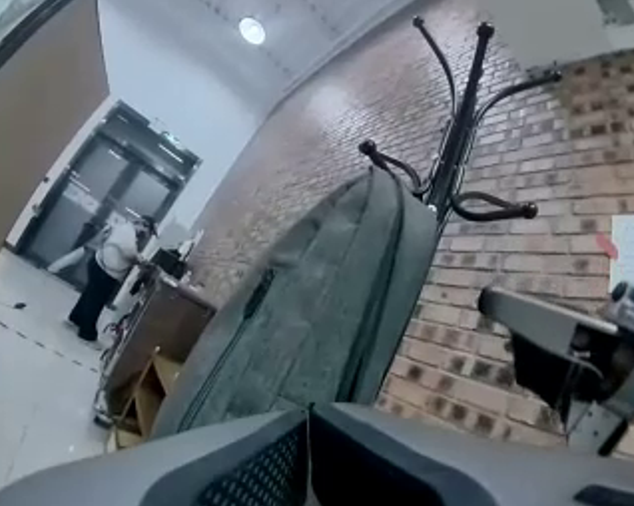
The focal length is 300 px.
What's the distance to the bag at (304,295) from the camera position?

About 21 centimeters

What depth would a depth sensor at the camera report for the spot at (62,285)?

About 366 centimeters

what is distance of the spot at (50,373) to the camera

About 174 centimeters

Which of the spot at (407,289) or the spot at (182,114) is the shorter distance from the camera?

The spot at (407,289)

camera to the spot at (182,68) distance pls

About 437 centimeters

